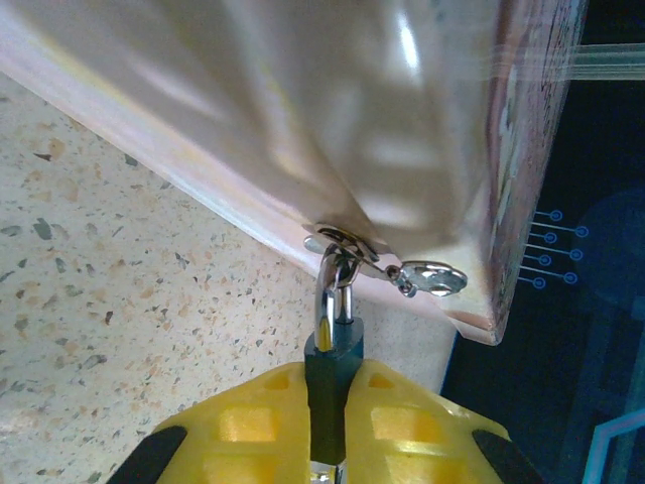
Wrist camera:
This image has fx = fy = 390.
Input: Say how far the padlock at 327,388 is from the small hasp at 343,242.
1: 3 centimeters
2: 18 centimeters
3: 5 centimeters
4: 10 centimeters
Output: 1
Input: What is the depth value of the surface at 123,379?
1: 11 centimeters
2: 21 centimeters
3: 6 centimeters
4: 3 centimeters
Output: 1
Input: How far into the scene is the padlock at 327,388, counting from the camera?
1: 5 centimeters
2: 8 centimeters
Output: 2
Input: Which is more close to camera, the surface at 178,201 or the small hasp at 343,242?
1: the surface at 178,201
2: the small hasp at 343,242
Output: 2
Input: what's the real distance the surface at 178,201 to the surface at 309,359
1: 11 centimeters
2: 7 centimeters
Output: 2
